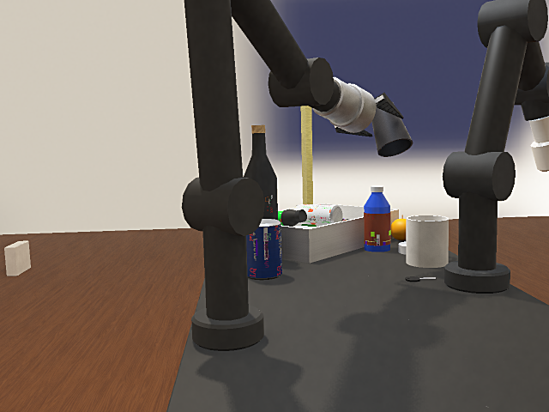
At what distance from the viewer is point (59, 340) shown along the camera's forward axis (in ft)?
8.412

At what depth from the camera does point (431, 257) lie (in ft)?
3.636

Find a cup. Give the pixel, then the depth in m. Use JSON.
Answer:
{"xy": [389, 132], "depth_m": 1.072}

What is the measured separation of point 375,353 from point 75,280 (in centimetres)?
336.3

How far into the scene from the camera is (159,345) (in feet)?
8.092

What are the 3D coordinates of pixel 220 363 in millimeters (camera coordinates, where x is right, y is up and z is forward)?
(-67, -193, 664)

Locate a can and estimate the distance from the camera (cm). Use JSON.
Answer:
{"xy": [321, 214], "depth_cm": 140.0}

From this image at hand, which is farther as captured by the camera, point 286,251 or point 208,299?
point 286,251

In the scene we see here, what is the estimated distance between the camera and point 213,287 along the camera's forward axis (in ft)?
2.341

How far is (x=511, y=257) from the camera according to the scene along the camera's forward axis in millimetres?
4003

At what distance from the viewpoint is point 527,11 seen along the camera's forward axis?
927mm

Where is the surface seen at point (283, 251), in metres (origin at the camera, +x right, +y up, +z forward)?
(0.020, -0.104, 1.230)

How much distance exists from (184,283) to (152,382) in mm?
1446

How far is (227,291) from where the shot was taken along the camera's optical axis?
710mm

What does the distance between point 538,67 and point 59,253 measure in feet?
14.061

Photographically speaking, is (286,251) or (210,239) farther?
(286,251)

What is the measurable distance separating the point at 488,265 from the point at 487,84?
12.48 inches

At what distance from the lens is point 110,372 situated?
2.186 metres
